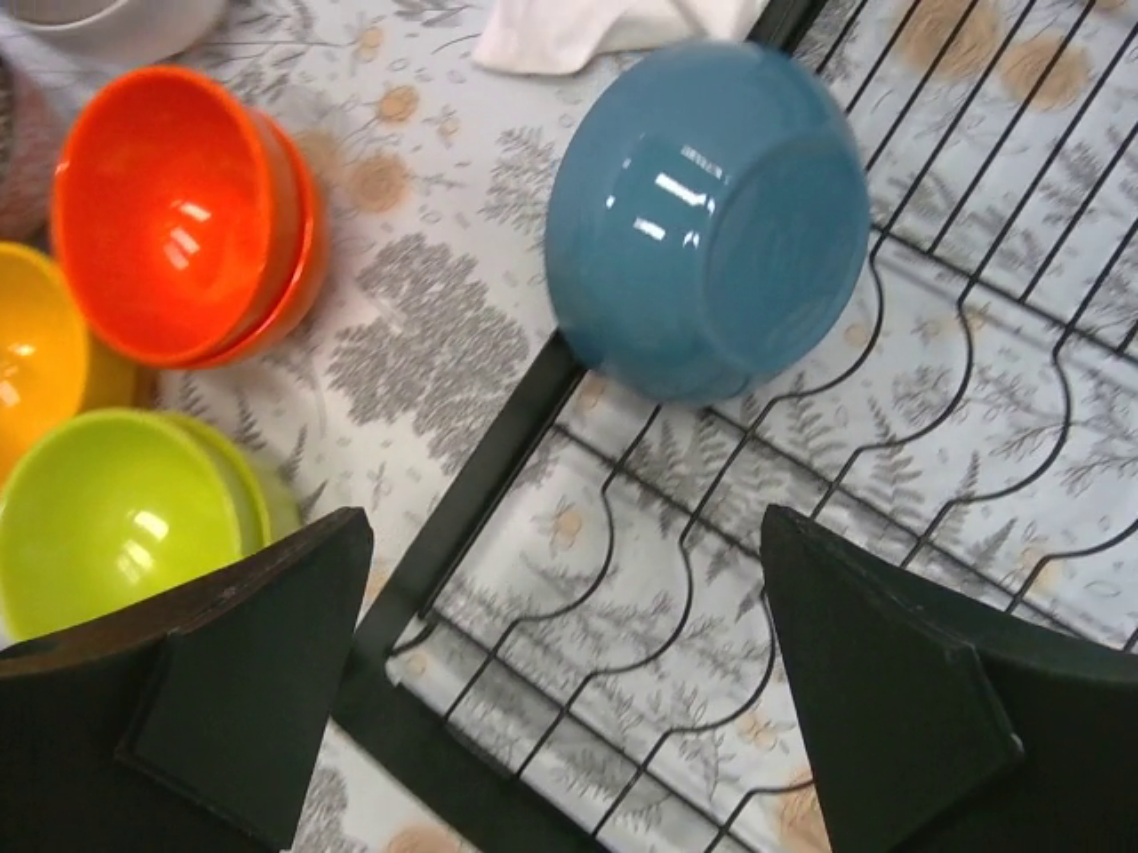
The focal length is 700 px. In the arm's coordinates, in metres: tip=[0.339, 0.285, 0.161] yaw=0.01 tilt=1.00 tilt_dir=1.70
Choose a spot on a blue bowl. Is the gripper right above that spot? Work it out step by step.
Blue bowl: pixel (708, 221)
Spot straight below the gripper: (634, 521)
Gap right in the image ≈ 0.033 m
Gap up in the image ≈ 0.080 m
Image right, in the arm's axes = (cos(yaw), sin(yaw)) = (cos(0.01), sin(0.01)) = (1.000, 0.010)
Image up, in the arm's axes = (-sin(yaw), cos(yaw)) = (-0.010, 1.000)
Move = gap right × image right + gap up × image up = 0.033 × (1.000, 0.010) + 0.080 × (-0.010, 1.000) = (0.032, 0.080) m
New position = tip + move = (0.339, 0.285) + (0.032, 0.080) = (0.371, 0.365) m
Distance to move = √(0.032² + 0.080²) = 0.086 m
Lined up (within 0.02 m)? 0.086 ≥ 0.02, so no
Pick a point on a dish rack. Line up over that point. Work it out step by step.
Dish rack: pixel (566, 676)
Spot straight below the gripper: (634, 521)
Gap right in the image ≈ -0.029 m
Gap up in the image ≈ -0.065 m
Image right, in the arm's axes = (cos(yaw), sin(yaw)) = (cos(0.01), sin(0.01)) = (1.000, 0.010)
Image up, in the arm's axes = (-sin(yaw), cos(yaw)) = (-0.010, 1.000)
Move = gap right × image right + gap up × image up = -0.029 × (1.000, 0.010) + (-0.065) × (-0.010, 1.000) = (-0.028, -0.065) m
New position = tip + move = (0.339, 0.285) + (-0.028, -0.065) = (0.311, 0.220) m
Distance to move = √((-0.028)² + (-0.065)²) = 0.071 m
Lined up before moving (within 0.02 m)? 0.071 ≥ 0.02, so no
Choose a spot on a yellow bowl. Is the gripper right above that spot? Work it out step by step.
Yellow bowl: pixel (61, 374)
Spot straight below the gripper: (634, 521)
Gap right in the image ≈ -0.264 m
Gap up in the image ≈ 0.067 m
Image right, in the arm's axes = (cos(yaw), sin(yaw)) = (cos(0.01), sin(0.01)) = (1.000, 0.010)
Image up, in the arm's axes = (-sin(yaw), cos(yaw)) = (-0.010, 1.000)
Move = gap right × image right + gap up × image up = -0.264 × (1.000, 0.010) + 0.067 × (-0.010, 1.000) = (-0.265, 0.064) m
New position = tip + move = (0.339, 0.285) + (-0.265, 0.064) = (0.074, 0.349) m
Distance to move = √((-0.265)² + 0.064²) = 0.273 m
Lined up (within 0.02 m)? 0.273 ≥ 0.02, so no
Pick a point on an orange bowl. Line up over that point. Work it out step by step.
Orange bowl: pixel (175, 205)
Spot straight below the gripper: (634, 521)
Gap right in the image ≈ -0.191 m
Gap up in the image ≈ 0.134 m
Image right, in the arm's axes = (cos(yaw), sin(yaw)) = (cos(0.01), sin(0.01)) = (1.000, 0.010)
Image up, in the arm's axes = (-sin(yaw), cos(yaw)) = (-0.010, 1.000)
Move = gap right × image right + gap up × image up = -0.191 × (1.000, 0.010) + 0.134 × (-0.010, 1.000) = (-0.192, 0.132) m
New position = tip + move = (0.339, 0.285) + (-0.192, 0.132) = (0.147, 0.417) m
Distance to move = √((-0.192)² + 0.132²) = 0.233 m
Lined up before moving (within 0.02 m)? 0.233 ≥ 0.02, so no
